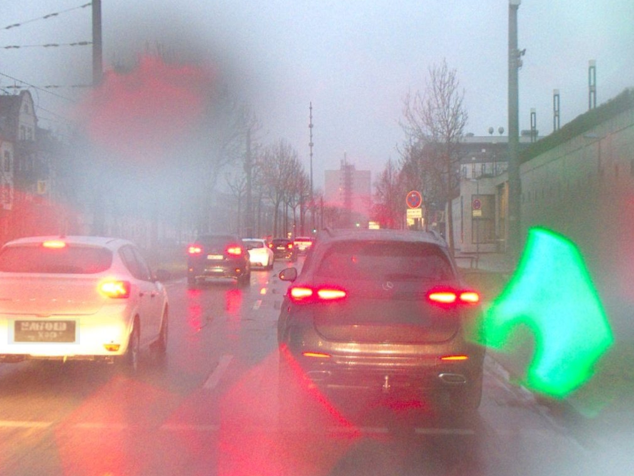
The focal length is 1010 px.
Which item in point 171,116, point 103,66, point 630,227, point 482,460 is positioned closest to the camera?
point 482,460

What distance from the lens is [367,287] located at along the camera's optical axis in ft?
26.9

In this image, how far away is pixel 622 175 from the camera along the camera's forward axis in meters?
37.8

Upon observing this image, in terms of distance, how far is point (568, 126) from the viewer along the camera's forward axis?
50.0m

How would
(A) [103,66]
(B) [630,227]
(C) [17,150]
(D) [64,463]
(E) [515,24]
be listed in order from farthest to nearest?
(B) [630,227] > (C) [17,150] > (A) [103,66] > (E) [515,24] > (D) [64,463]

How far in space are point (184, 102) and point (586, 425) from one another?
32.3 metres

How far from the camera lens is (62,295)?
1032 centimetres

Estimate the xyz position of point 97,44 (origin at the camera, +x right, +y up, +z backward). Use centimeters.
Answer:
(-666, 561, -3129)

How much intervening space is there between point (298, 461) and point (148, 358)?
2948 mm

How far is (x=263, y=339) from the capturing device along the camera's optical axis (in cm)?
808

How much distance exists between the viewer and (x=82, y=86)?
1228 inches

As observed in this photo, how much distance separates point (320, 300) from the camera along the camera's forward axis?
8240mm

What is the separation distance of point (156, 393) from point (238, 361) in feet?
7.85

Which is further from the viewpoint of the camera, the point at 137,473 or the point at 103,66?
the point at 103,66

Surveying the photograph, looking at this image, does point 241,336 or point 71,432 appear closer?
point 241,336

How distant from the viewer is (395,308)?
26.8ft

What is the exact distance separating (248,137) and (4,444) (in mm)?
43287

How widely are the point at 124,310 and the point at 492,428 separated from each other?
13.9 ft

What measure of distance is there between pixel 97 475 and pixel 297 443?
3.07 meters

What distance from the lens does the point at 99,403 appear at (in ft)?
33.6

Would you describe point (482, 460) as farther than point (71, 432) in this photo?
No

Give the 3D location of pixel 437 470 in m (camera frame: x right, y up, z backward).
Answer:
(0.96, -1.77, -8.02)

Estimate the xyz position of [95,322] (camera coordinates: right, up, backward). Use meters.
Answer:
(-2.22, -0.81, -10.35)
